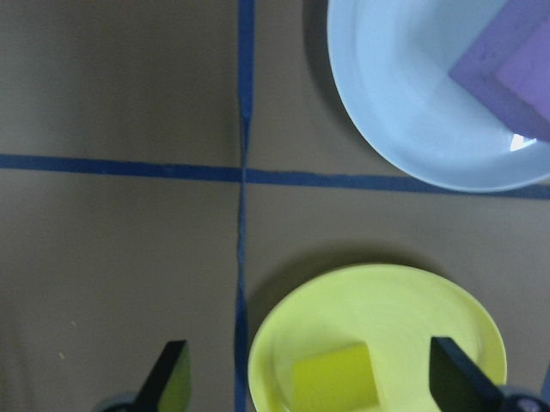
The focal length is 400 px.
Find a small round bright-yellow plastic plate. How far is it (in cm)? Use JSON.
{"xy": [430, 310], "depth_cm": 28.9}
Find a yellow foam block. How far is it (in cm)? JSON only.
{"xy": [336, 376], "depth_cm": 28.8}
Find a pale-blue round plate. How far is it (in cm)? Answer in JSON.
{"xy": [404, 112], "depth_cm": 24.8}
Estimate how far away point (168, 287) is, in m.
0.302
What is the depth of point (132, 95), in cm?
26.4
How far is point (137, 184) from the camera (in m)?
0.279
